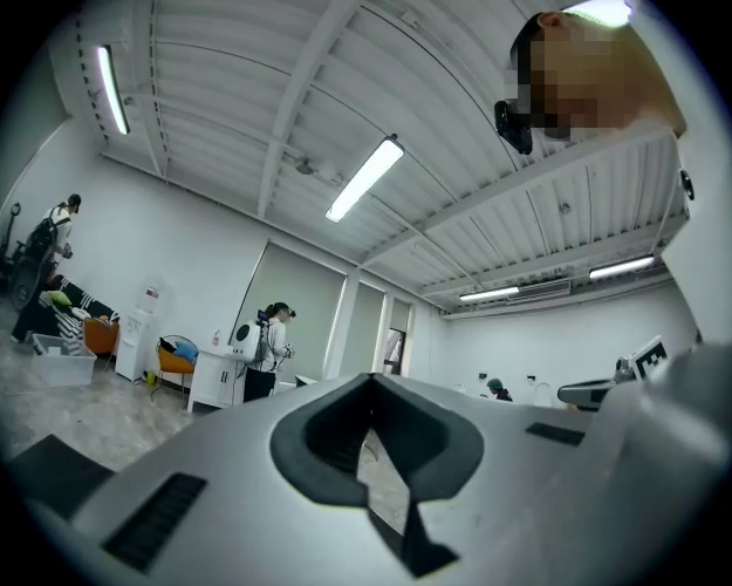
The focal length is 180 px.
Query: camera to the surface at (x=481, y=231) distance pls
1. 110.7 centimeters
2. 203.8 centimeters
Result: 2.
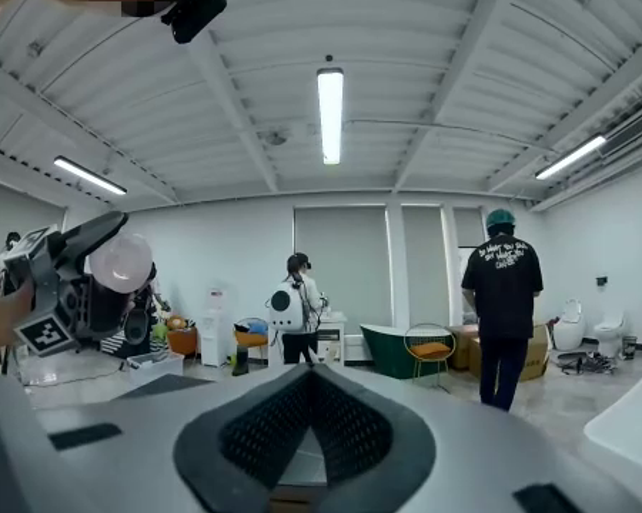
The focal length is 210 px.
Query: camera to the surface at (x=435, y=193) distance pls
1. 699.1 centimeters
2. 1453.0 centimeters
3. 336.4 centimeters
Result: 3.
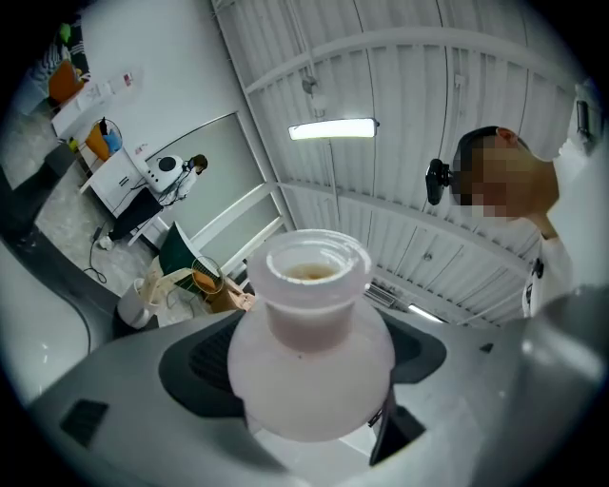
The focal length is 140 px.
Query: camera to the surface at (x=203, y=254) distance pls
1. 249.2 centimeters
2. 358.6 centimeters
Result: 1.
